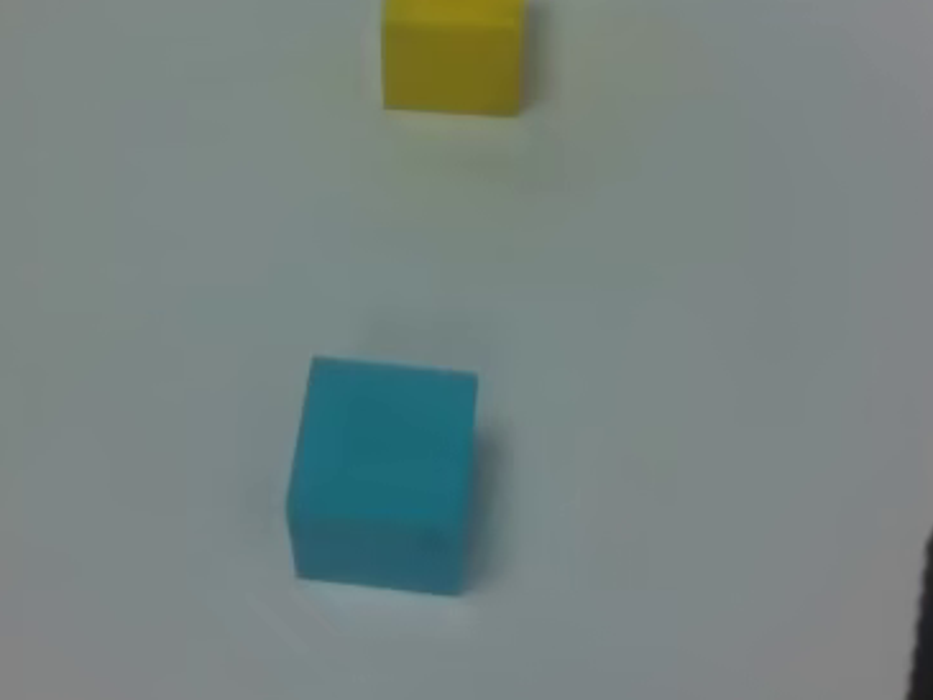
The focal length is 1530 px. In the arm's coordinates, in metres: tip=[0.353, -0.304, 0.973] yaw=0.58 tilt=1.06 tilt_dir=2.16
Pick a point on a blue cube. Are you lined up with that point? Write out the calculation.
Blue cube: pixel (382, 476)
Where the gripper would land if it went straight down: below the image
Gap right in the image ≈ 0.000 m
Gap up in the image ≈ 0.118 m
Image right, in the arm's axes = (cos(yaw), sin(yaw)) = (cos(0.58), sin(0.58)) = (0.836, 0.548)
Image up, in the arm's axes = (-sin(yaw), cos(yaw)) = (-0.548, 0.836)
Move = gap right × image right + gap up × image up = 0.000 × (0.836, 0.548) + 0.118 × (-0.548, 0.836) = (-0.065, 0.099) m
Goal = tip + move = (0.353, -0.304) + (-0.065, 0.099) = (0.288, -0.205) m
Length of the move = √((-0.065)² + 0.099²) = 0.118 m
Lined up (within 0.02 m)? 0.118 ≥ 0.02, so no
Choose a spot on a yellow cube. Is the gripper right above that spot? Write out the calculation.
Yellow cube: pixel (453, 21)
Where the gripper would land if it went straight down: below the image
Gap right in the image ≈ 0.023 m
Gap up in the image ≈ 0.261 m
Image right, in the arm's axes = (cos(yaw), sin(yaw)) = (cos(0.58), sin(0.58)) = (0.836, 0.548)
Image up, in the arm's axes = (-sin(yaw), cos(yaw)) = (-0.548, 0.836)
Move = gap right × image right + gap up × image up = 0.023 × (0.836, 0.548) + 0.261 × (-0.548, 0.836) = (-0.124, 0.231) m
Goal = tip + move = (0.353, -0.304) + (-0.124, 0.231) = (0.229, -0.073) m
Length of the move = √((-0.124)² + 0.231²) = 0.262 m
Lined up (within 0.02 m)? 0.262 ≥ 0.02, so no
